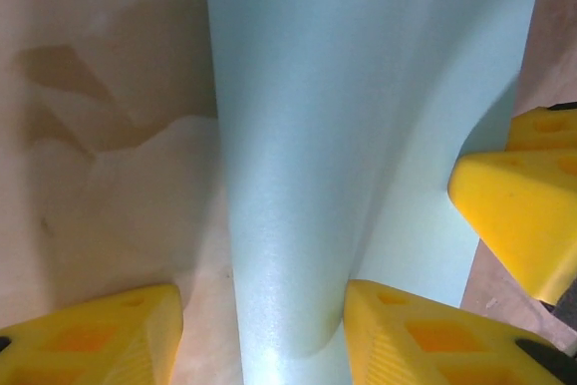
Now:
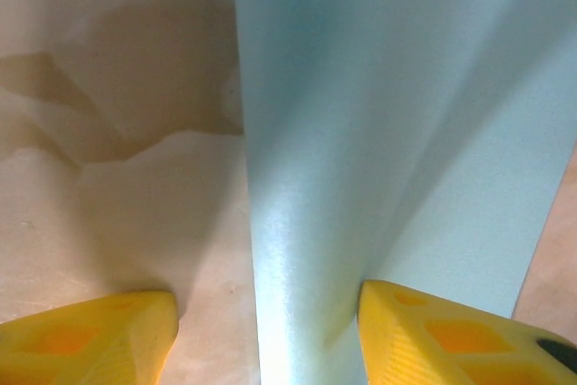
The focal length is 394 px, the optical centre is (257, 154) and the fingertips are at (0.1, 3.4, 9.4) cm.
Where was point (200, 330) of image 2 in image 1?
[202, 321]
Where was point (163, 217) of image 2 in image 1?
[167, 205]
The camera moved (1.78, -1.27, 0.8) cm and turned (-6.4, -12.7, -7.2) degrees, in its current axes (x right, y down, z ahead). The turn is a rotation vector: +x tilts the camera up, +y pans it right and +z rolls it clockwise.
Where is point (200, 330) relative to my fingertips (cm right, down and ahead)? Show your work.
Same point in image 1: (202, 321)
Lens distortion: small
Corrected for the turn = (202, 321) rotated by (6.4, 12.7, 7.2) degrees = (273, 267)
Shift in x = 273 - 200 = 73 px
Pixels from centre = 273 - 257 = 16 px
Depth = (focal length · move right - pixels from centre · move ahead) / shift = (394 · 1.78 - 16 · 0.8) / 73 = (701.32 - 12.8) / 73 = 688.52 / 73 = 9.4 cm
Right of the camera = (x - centre x) · depth / focal length = (200 - 257) · 9.4 / 394 = -1.4 cm
Down from the camera = (y - centre y) · depth / focal length = (330 - 154) · 9.4 / 394 = 4.2 cm
From the fingertips = (right, down, depth) - fingertips = (-1.4, 4.2, 9.4) - (0.1, 3.4, 9.4) = (-1.5, 0.8, 0.0) cm
Between the fingers? yes
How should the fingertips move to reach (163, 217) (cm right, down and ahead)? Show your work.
Same point in image 1: (167, 205)
Lens distortion: small
Corrected for the turn = (167, 205) rotated by (6.4, 12.7, 7.2) degrees = (253, 154)
Shift in x = 253 - 163 = 90 px
Pixels from centre = 253 - 257 = -4 px
Depth = (focal length · move right - pixels from centre · move ahead) / shift = (394 · 1.78 - (-4) · 0.8) / 90 = (701.32 - (-3.2)) / 90 = 704.52 / 90 = 7.8 cm
Right of the camera = (x - centre x) · depth / focal length = (163 - 257) · 7.8 / 394 = -1.9 cm
Down from the camera = (y - centre y) · depth / focal length = (217 - 154) · 7.8 / 394 = 1.2 cm
From the fingertips = (right, down, depth) - fingertips = (-1.9, 1.2, 7.8) - (0.1, 3.4, 9.4) = (-2.0, -2.2, -1.6) cm
Between the fingers? no
